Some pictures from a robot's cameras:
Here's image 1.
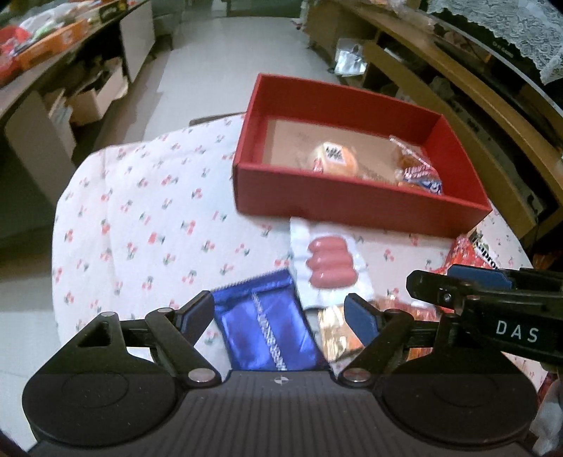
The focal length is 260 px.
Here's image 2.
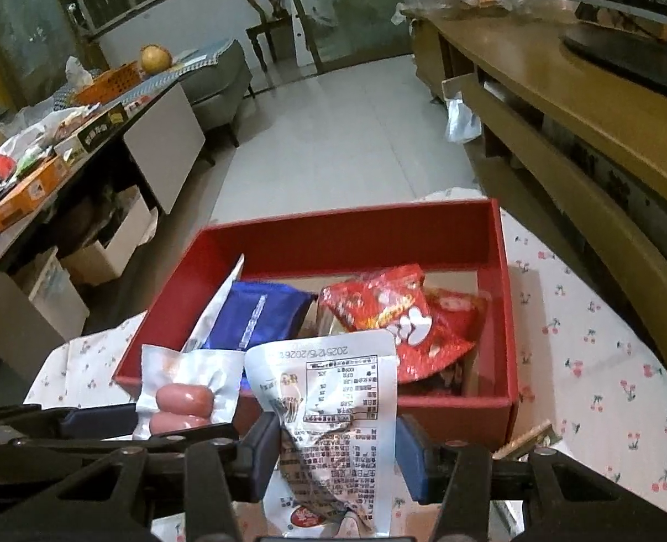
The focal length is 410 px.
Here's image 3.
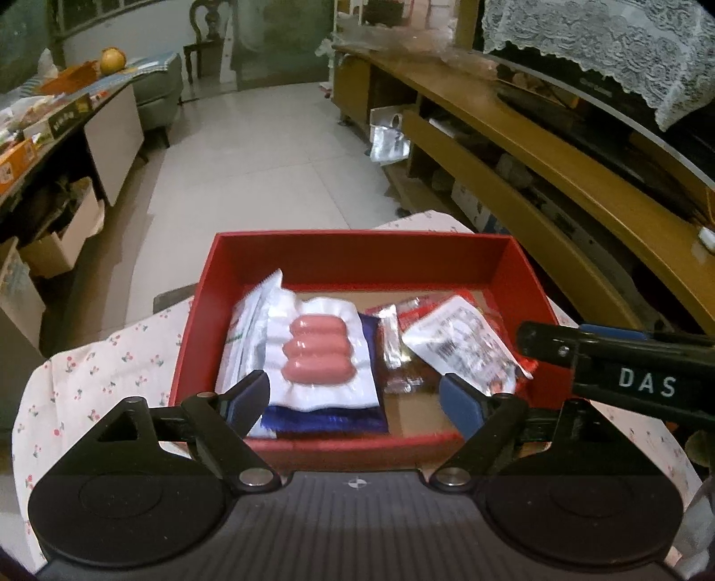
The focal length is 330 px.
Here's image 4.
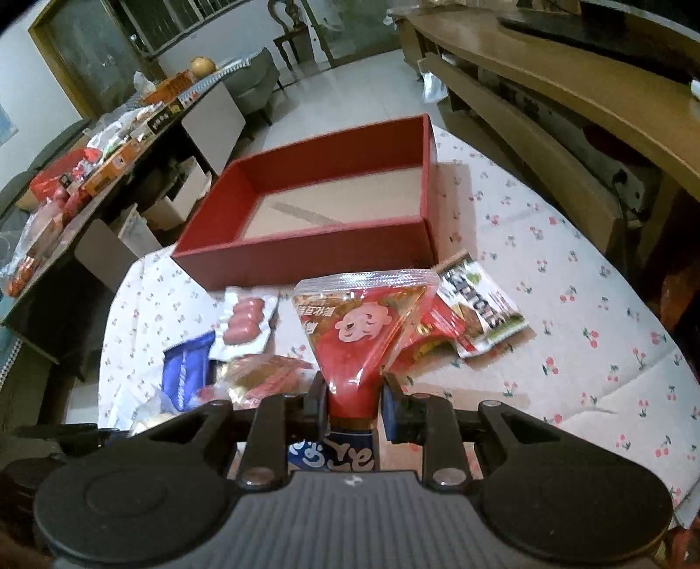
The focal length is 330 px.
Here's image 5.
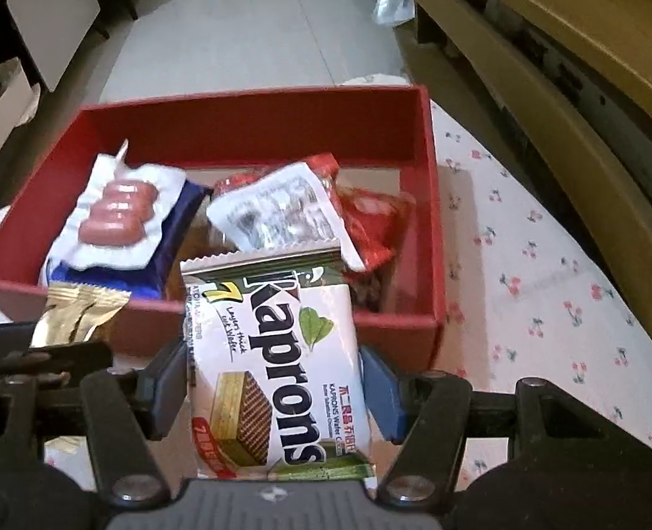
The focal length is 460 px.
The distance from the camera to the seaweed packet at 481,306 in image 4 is 231mm.
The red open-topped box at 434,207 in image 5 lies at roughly 237mm from the camera.
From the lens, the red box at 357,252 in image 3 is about 305mm away.
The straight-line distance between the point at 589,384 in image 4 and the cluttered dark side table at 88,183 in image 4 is 1017mm.
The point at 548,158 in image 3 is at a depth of 350mm.
